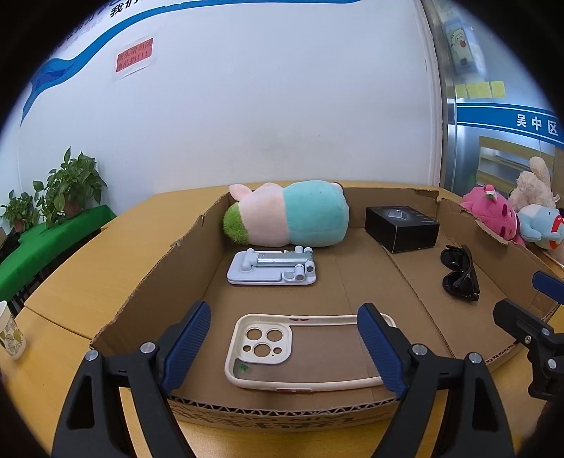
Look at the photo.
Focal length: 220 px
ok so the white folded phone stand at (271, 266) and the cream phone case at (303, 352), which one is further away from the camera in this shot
The white folded phone stand, it's more distant.
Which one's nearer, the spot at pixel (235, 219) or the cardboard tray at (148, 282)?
The cardboard tray at (148, 282) is closest.
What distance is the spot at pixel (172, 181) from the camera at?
836 mm from the camera.
